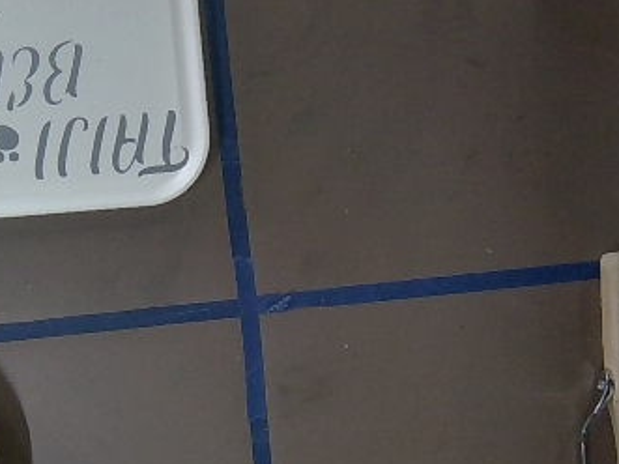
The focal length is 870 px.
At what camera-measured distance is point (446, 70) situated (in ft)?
1.52

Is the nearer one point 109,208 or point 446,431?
point 109,208

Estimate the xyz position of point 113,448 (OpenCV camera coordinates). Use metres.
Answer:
(-0.107, 0.117, 0.460)

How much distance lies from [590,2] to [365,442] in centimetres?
25.6

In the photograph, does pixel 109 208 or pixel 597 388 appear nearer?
pixel 109 208

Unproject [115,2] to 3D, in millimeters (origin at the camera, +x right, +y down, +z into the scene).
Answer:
(-98, -115, 445)

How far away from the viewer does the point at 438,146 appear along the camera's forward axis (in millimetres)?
464

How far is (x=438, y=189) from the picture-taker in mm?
466

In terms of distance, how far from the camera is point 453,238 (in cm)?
46.7

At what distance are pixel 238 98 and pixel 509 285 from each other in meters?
0.17

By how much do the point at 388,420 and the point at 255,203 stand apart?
0.451 ft

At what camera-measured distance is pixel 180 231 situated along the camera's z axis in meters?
0.46

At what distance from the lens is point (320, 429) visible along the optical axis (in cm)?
46.7

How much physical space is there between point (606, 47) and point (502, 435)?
0.21 meters

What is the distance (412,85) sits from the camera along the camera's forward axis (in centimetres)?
46.2

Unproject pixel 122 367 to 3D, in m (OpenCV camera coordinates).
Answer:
(-0.100, 0.073, 0.458)

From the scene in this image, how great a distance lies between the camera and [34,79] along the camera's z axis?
1.457 ft

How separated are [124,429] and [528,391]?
0.22 m

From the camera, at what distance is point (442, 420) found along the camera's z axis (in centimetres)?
47.2

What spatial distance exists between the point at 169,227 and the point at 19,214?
3.02 inches
